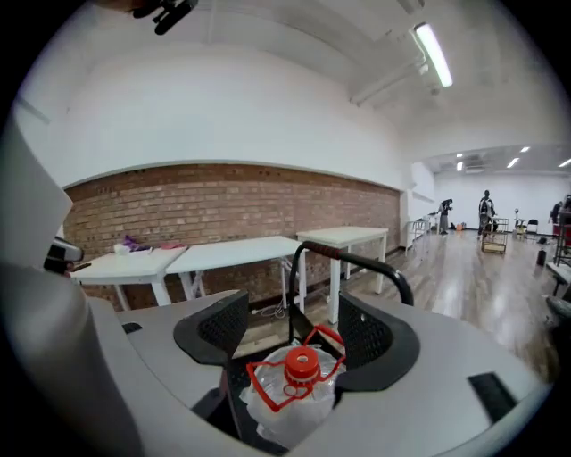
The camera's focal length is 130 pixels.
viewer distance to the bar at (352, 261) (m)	0.35
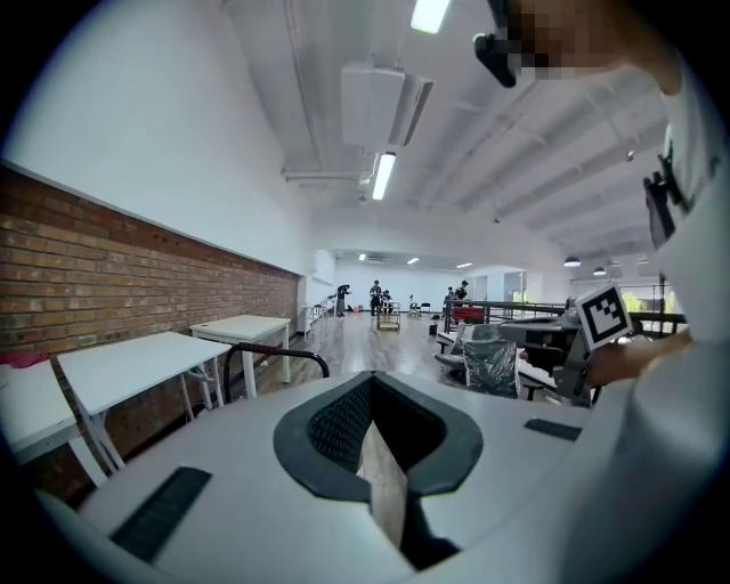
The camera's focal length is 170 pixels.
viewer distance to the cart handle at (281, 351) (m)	0.67
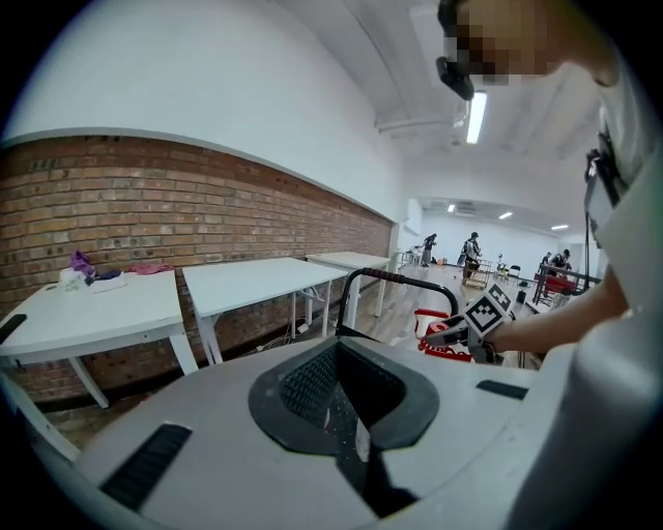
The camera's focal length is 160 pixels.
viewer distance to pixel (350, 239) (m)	2.13
